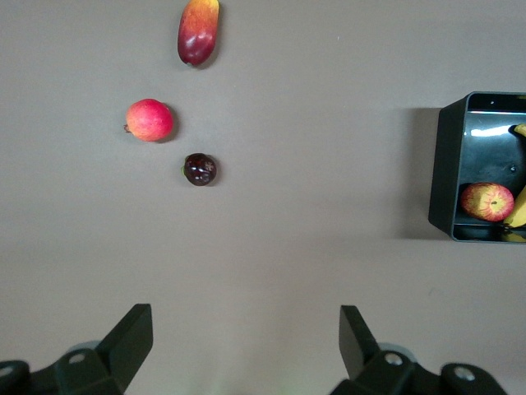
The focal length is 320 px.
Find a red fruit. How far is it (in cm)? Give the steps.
Location: (149, 118)
Endpoints: (126, 120), (173, 120)
Size in the image = 173 - 126 = 47 px
Real size ≈ 8.1 cm
Depth = focal length * real size / size in the image = 320 * 8.1 / 47 = 55.1 cm
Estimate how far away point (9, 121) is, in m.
0.623
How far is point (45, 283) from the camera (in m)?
0.666
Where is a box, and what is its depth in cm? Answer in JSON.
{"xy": [479, 148], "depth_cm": 60.3}
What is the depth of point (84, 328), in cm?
67.7
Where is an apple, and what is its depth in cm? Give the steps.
Location: (485, 201)
Endpoints: (483, 220), (490, 183)
Size in the image = sqrt((490 - 483)^2 + (220 - 183)^2) = 38 px
Real size ≈ 6.6 cm
Depth = focal length * real size / size in the image = 320 * 6.6 / 38 = 55.6 cm
